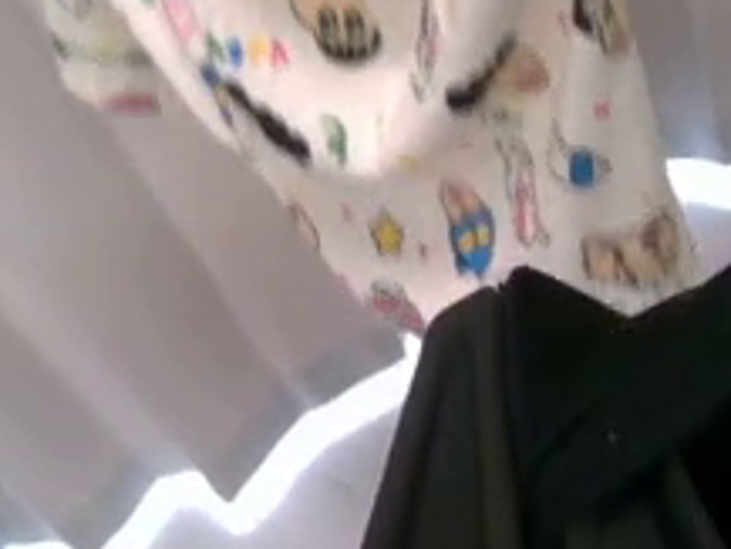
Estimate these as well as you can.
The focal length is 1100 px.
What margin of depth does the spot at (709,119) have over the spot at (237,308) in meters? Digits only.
0.20
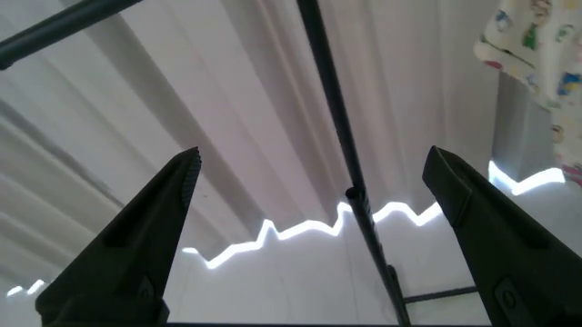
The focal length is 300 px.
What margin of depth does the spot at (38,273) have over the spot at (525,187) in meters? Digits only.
0.56
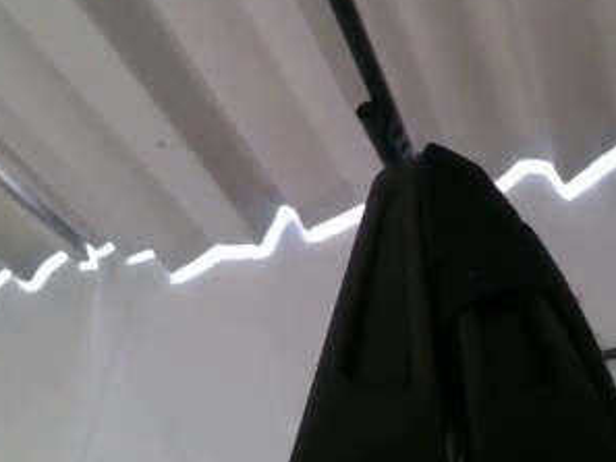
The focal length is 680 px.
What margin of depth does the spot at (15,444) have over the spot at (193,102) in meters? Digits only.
0.21
